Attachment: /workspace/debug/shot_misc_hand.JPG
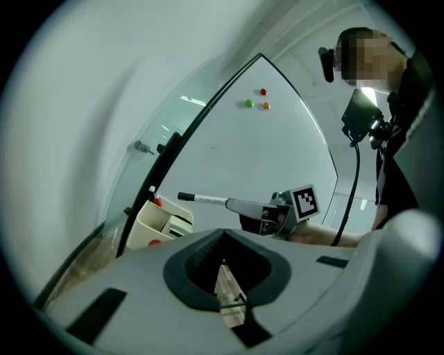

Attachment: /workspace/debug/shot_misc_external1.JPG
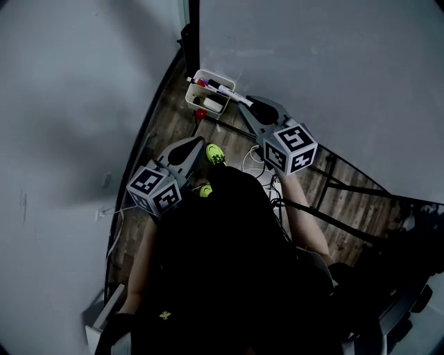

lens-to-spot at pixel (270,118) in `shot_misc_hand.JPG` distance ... 0.340 metres
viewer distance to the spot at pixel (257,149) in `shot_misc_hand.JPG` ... 0.334 metres
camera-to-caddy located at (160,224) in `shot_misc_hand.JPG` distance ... 0.212 metres
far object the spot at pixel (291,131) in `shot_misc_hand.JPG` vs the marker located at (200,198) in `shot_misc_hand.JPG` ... the spot at pixel (291,131) in `shot_misc_hand.JPG`
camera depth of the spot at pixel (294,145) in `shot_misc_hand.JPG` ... 0.394 metres
